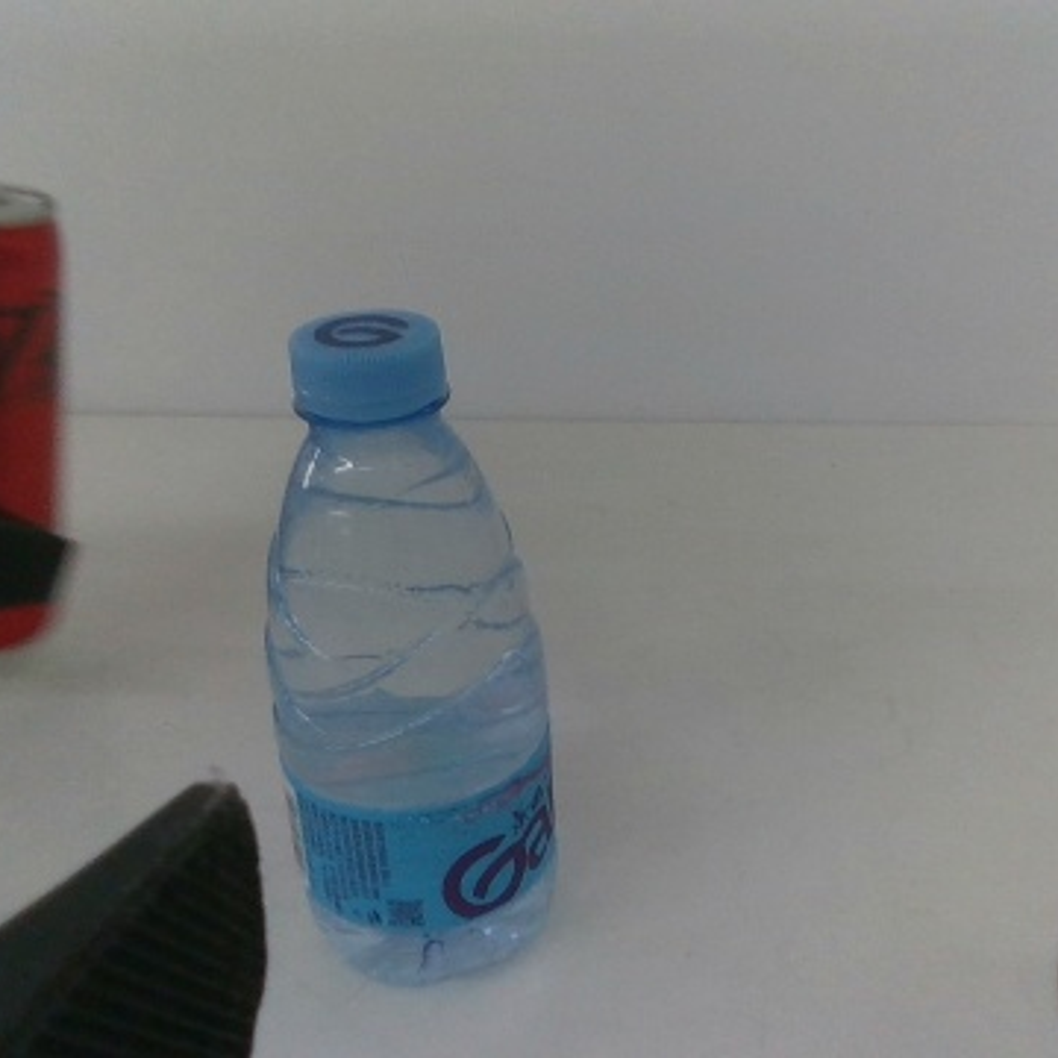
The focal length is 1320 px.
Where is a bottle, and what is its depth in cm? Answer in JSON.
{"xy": [404, 645], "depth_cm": 28.4}
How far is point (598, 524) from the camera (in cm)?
55.7
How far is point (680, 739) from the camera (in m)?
0.423
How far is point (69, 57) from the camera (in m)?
0.583
